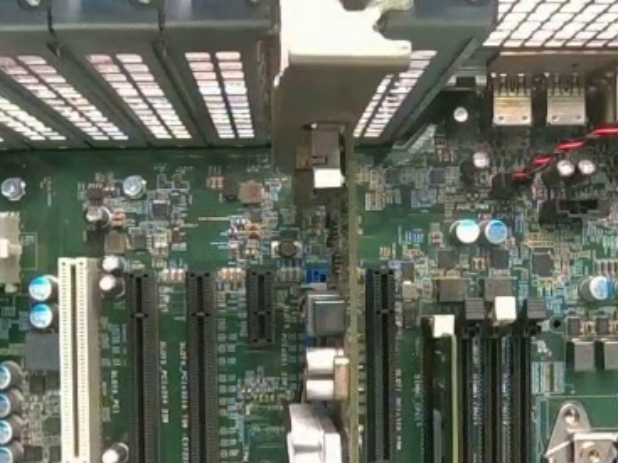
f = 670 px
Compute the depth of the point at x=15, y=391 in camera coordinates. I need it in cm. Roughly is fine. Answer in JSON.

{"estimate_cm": 22}

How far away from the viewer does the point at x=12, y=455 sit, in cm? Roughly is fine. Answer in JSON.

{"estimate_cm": 21}

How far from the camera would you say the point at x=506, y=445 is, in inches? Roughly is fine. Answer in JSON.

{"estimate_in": 9}

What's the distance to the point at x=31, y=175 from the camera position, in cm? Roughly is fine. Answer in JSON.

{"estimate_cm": 23}

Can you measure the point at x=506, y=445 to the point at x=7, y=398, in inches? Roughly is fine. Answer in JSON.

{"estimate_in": 7}

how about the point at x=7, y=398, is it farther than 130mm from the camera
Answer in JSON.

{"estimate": true}

